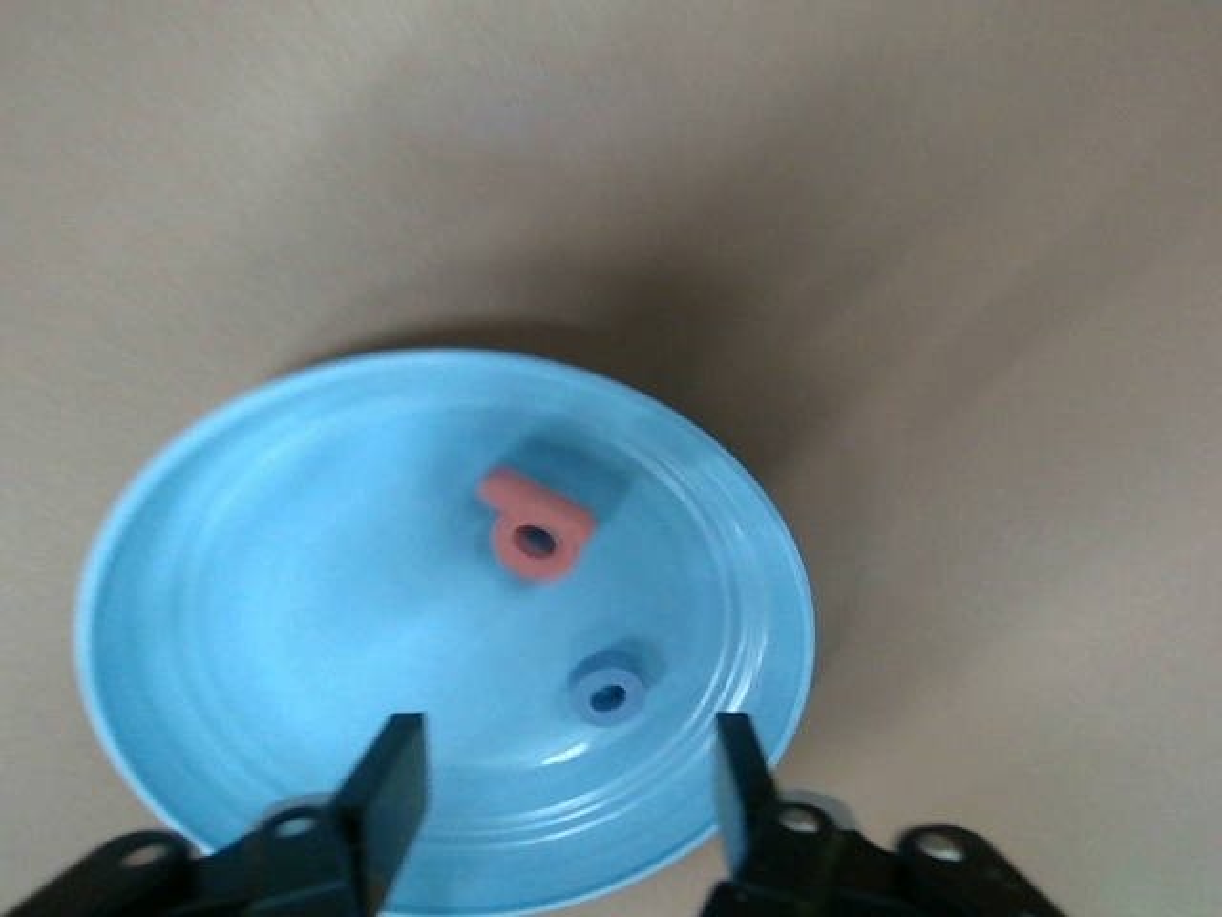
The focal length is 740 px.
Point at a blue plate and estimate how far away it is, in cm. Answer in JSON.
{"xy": [231, 574], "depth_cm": 20.5}
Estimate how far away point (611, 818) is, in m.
0.247
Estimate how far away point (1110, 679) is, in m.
0.262
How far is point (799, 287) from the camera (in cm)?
19.2
